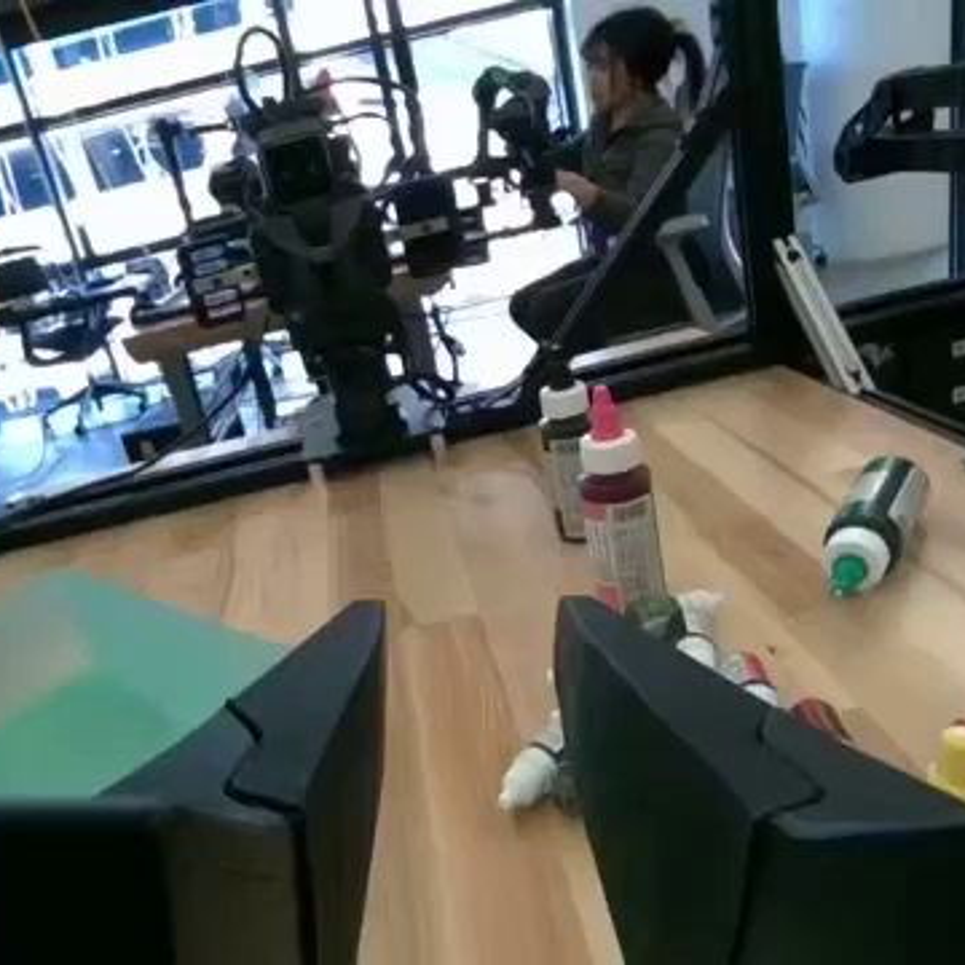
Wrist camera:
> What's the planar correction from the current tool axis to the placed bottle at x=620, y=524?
4 inches right, 4 inches down
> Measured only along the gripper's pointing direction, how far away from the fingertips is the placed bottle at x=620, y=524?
11 inches
